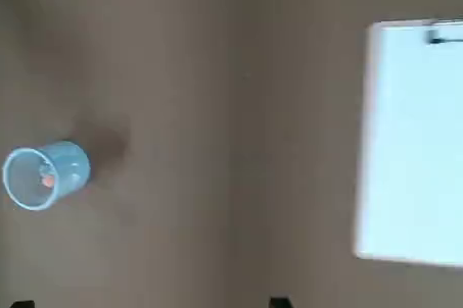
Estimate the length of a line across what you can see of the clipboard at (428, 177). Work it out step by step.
Real span ~ 31.1 cm
Edge pixels: (428, 19), (428, 264)
Apparent span = 264 - 19 = 245 px
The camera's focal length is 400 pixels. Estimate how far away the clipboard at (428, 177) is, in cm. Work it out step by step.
Distance from the camera = focal length * real span / apparent span = 400 * 31.1 / 245 = 50.8 cm
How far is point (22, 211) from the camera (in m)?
0.686
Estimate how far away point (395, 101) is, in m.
0.493
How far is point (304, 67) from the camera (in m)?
0.516
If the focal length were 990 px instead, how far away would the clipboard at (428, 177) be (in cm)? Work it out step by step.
Distance from the camera = focal length * real span / apparent span = 990 * 31.1 / 245 = 125.7 cm
